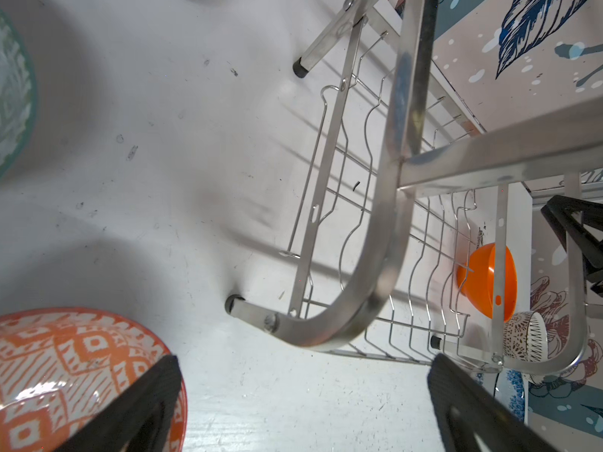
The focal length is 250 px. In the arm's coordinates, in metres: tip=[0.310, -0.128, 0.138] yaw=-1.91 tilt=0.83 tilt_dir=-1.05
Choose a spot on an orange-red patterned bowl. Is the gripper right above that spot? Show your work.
Orange-red patterned bowl: at (36, 368)
Where the gripper would land: (205, 310)
Offset right in the picture ≈ -0.090 m
Offset up in the picture ≈ -0.019 m
Picture right, in the arm's axes = (cos(yaw), sin(yaw)) = (cos(-1.91), sin(-1.91)) = (-0.333, -0.943)
Picture up, in the arm's axes = (-sin(yaw), cos(yaw)) = (0.943, -0.333)
Move = offset right · picture right + offset up · picture up = -0.090 · (-0.333, -0.943) + (-0.019) · (0.943, -0.333) = (0.012, 0.091) m
New position = tip + move = (0.310, -0.128) + (0.012, 0.091) = (0.322, -0.037) m
Distance to move = √(0.012² + 0.091²) = 0.092 m
Lined up (within 0.02 m)? 0.092 ≥ 0.02, so no
